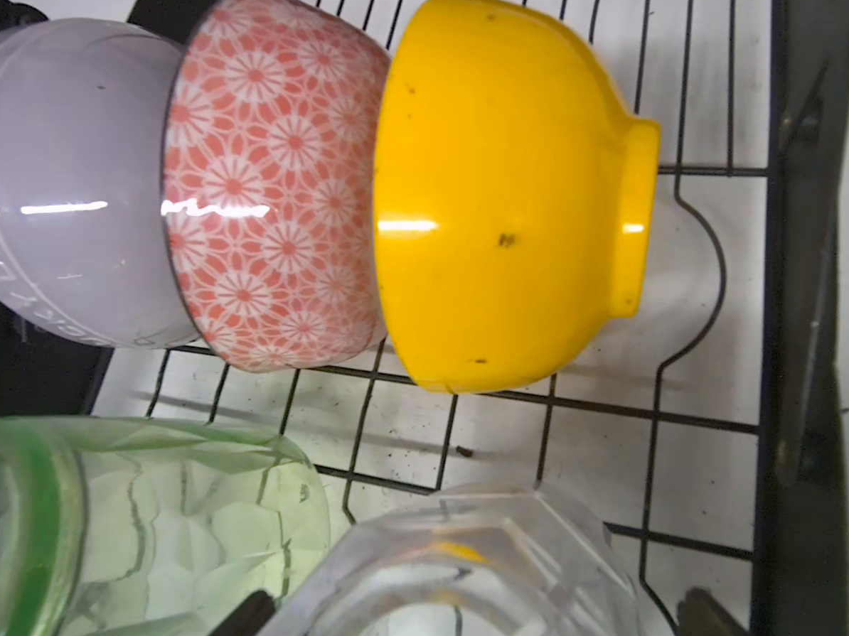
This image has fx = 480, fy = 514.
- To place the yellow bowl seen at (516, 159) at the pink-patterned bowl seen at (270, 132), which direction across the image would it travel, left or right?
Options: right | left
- left
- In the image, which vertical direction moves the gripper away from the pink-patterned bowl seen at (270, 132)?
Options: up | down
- down
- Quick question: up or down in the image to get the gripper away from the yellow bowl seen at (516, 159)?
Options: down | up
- down
